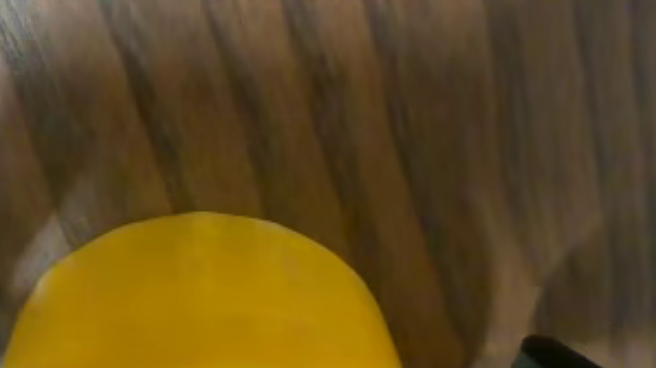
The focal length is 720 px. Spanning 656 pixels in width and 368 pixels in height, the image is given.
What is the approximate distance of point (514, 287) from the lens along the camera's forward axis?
0.106m

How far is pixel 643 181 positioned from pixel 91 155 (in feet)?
0.231

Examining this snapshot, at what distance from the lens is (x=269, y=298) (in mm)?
84

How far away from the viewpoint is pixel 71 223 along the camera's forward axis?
8.9 centimetres

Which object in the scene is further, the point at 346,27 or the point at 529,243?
the point at 529,243

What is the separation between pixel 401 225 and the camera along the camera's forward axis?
0.319 ft

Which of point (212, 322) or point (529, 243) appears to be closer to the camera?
point (212, 322)

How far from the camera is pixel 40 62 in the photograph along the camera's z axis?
0.077 m

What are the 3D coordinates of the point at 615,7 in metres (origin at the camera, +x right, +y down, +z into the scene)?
(0.032, -0.020, 0.087)

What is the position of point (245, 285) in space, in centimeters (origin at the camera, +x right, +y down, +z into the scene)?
(-1.0, 1.2, 8.4)

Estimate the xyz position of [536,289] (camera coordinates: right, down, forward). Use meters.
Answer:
(0.028, 0.014, 0.107)

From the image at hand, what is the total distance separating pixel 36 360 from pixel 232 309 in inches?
0.95

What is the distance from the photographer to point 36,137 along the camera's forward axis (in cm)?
8.2

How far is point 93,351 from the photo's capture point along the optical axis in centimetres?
7.9

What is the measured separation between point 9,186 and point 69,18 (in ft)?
0.077

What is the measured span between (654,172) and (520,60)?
0.026 m

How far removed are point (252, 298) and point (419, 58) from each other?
34 millimetres

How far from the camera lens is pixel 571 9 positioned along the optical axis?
0.086m

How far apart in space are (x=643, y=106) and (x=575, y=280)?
0.087 ft

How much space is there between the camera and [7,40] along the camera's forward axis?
0.075 m
